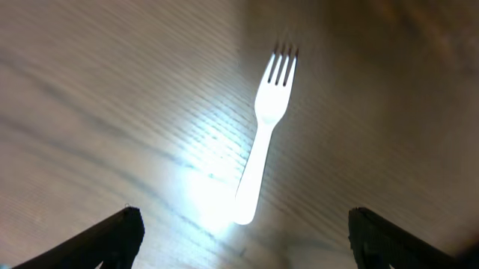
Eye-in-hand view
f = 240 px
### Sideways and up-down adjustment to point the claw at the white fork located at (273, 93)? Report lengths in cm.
2.6 centimeters right / 1.6 centimeters up

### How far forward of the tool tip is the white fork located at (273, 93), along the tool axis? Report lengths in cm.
12.0 centimeters

